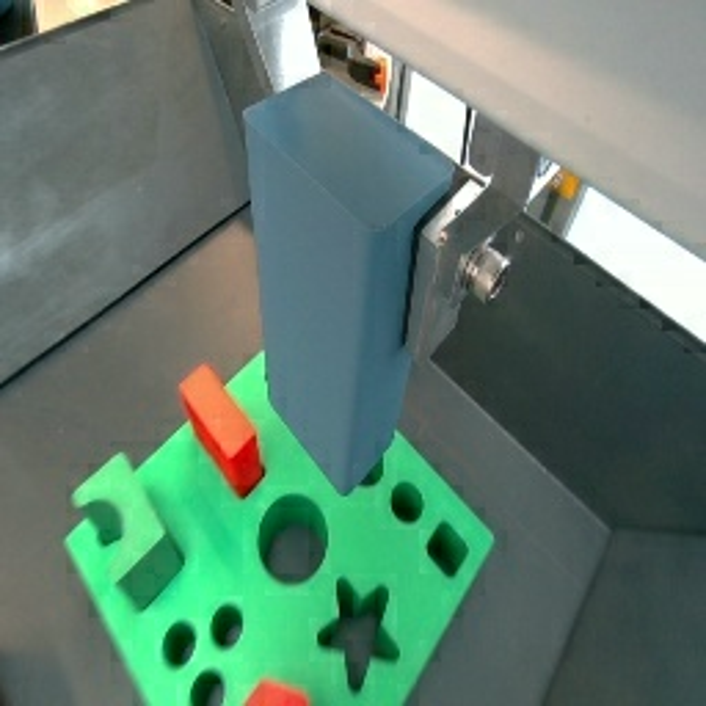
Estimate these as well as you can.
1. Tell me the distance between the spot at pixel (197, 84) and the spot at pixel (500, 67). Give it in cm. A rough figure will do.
~55cm
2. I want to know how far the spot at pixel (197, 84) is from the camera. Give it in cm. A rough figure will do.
~53cm
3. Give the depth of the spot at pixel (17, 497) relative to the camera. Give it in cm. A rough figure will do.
~37cm
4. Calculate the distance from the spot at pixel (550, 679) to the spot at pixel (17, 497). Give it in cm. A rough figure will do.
~46cm
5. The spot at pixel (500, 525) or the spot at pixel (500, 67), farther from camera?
the spot at pixel (500, 525)
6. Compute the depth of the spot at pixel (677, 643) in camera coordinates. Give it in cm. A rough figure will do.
~30cm
